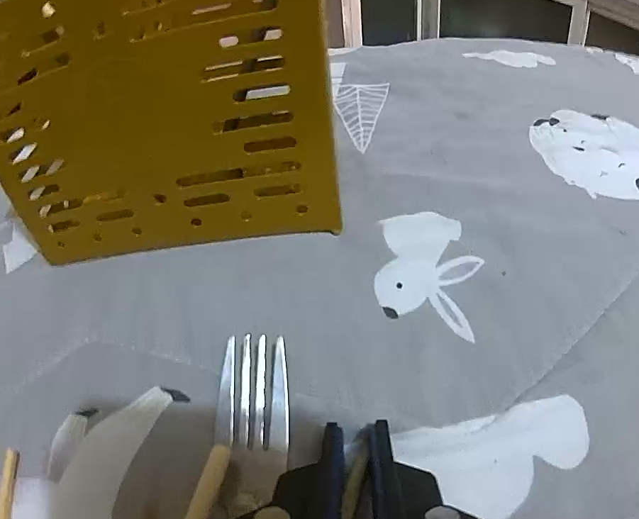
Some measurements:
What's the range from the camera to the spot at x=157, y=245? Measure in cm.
19.0
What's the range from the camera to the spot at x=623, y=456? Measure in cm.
10.1
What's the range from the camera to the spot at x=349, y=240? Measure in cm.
17.8
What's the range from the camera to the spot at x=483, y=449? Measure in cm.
11.2
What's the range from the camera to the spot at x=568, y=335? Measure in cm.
13.4
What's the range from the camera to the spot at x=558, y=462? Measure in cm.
10.4
